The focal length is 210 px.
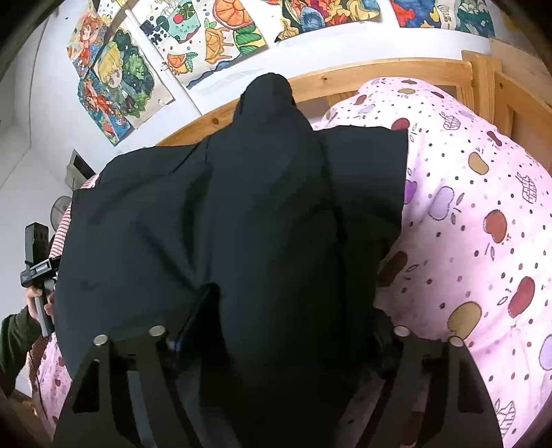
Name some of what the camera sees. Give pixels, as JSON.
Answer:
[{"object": "pink apple-print duvet", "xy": [483, 224]}]

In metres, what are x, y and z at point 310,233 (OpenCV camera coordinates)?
(0.014, 0.001, 0.091)

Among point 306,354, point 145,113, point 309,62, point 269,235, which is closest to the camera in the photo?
point 306,354

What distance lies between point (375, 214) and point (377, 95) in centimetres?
15.7

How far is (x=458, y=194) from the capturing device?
79mm

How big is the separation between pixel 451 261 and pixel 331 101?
39.2cm

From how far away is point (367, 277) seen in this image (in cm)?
8.6

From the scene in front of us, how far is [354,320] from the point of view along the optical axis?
0.08m

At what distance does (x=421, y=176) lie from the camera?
0.10m

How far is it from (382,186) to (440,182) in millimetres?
35

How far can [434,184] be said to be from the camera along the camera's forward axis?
3.53 inches

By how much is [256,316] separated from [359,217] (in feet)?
0.22

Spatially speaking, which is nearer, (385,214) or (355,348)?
(355,348)

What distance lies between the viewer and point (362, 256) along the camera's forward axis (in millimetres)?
90

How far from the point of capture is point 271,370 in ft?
0.22

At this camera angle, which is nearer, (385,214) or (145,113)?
(385,214)

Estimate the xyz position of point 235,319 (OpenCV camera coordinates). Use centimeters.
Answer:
(-1.7, 3.6, 8.1)

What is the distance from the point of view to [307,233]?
0.09 m
